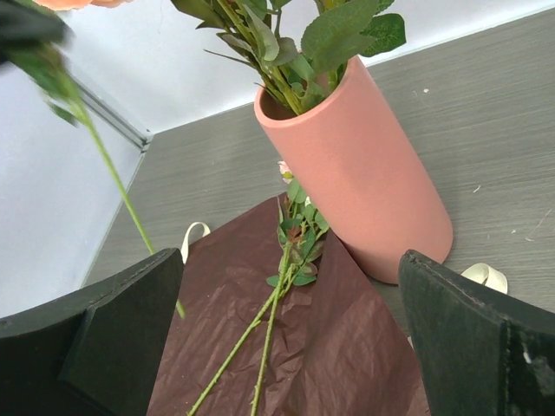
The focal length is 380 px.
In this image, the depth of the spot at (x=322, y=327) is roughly 376 mm.
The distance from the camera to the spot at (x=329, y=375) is 355 mm.
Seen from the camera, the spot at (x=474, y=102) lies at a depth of 525 mm.
